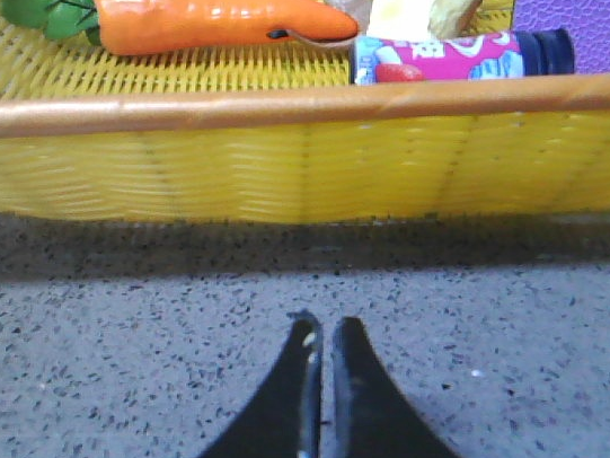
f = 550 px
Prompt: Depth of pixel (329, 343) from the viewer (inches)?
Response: 6.0 in.

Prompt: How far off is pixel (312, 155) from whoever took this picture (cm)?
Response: 15.5 cm from the camera.

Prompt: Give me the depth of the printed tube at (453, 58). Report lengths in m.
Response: Estimated at 0.199 m.

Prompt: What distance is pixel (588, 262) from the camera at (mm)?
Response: Pixel (588, 262) sits about 192 mm away.

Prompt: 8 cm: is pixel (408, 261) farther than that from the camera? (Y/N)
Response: Y.

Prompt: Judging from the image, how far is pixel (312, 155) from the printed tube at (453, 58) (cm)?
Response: I'd say 8.0 cm.

